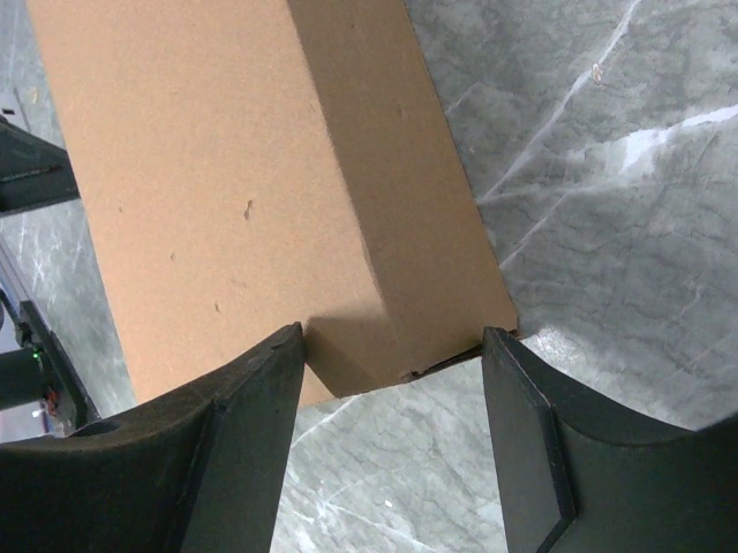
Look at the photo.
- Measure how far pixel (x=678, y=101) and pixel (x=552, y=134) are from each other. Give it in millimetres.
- 36 mm
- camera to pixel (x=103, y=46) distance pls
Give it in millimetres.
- 220 mm
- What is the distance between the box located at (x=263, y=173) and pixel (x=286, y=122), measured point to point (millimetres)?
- 18 mm
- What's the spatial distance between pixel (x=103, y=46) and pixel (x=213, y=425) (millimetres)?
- 202 mm
